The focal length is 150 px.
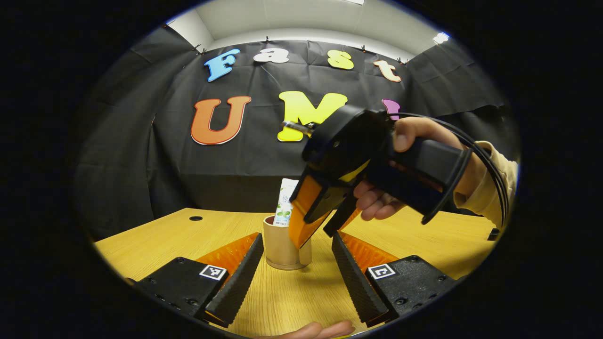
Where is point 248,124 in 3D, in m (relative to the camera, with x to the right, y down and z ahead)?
(-0.218, -0.238, 0.594)

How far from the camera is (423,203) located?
3.62 inches

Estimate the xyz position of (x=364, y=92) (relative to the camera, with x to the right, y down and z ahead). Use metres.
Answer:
(0.364, -0.508, 0.672)

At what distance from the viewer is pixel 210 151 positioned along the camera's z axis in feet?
1.791

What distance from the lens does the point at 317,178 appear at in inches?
5.12

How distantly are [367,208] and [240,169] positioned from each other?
528 millimetres

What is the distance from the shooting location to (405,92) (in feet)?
2.220

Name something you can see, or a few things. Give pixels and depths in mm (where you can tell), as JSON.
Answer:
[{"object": "beige cylindrical cup", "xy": [281, 249], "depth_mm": 210}, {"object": "pale wooden table", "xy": [424, 240]}, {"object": "cream sleeve", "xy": [490, 197]}, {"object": "white toothpaste tube", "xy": [285, 202]}]

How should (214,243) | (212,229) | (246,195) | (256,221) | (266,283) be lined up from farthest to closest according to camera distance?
(246,195), (256,221), (212,229), (214,243), (266,283)

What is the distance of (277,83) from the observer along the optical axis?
0.626 metres

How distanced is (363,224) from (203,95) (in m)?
0.952

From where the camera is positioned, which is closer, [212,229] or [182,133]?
[212,229]

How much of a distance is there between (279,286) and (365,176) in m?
0.213

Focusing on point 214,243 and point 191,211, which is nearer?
point 214,243

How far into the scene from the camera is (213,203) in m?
0.552

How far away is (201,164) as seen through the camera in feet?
1.744

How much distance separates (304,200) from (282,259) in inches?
6.04

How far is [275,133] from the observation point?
24.16 inches
